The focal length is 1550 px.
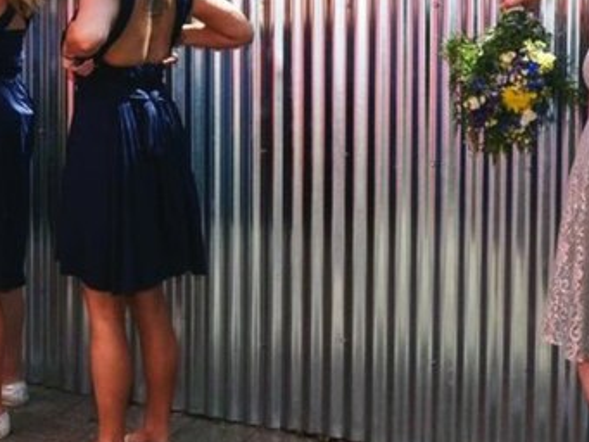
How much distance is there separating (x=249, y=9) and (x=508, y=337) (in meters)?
1.40

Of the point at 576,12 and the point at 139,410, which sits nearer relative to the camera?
the point at 576,12

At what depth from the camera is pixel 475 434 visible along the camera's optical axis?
502 cm

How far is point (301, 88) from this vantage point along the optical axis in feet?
17.0

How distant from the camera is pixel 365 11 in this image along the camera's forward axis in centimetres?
504

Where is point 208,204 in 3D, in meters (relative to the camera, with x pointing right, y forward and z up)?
(-0.30, 5.38, 0.06)

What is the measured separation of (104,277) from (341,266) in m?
0.88

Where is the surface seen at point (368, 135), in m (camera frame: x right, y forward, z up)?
(0.24, 5.06, 0.28)

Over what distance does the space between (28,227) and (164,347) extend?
43.7 inches

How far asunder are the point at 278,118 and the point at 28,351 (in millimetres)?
1475

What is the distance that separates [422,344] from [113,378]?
102 centimetres

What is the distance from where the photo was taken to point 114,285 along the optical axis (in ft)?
15.3

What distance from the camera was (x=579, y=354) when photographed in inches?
163

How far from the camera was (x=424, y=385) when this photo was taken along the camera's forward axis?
509 centimetres

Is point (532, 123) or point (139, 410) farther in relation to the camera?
point (139, 410)

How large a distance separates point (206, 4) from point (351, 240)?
3.11 feet

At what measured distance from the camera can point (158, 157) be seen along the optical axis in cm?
469

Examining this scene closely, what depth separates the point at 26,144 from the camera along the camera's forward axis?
516 cm

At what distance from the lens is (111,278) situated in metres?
4.66

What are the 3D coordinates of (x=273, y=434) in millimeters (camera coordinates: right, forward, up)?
(-72, 5356, -732)
